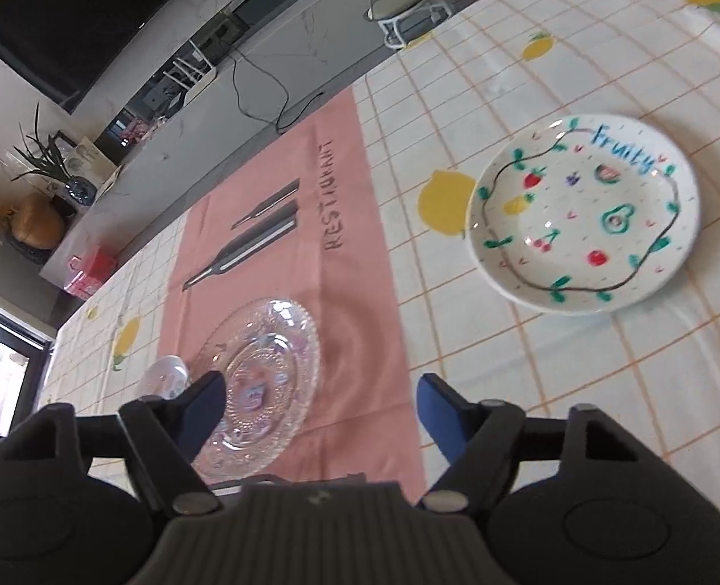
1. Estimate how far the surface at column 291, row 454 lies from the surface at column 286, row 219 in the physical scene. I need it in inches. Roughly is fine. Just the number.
9
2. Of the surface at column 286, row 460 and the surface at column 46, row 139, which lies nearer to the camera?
surface at column 286, row 460
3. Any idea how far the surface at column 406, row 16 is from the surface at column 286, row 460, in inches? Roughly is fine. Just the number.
51
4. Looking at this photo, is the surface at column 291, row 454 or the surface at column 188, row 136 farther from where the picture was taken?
surface at column 188, row 136
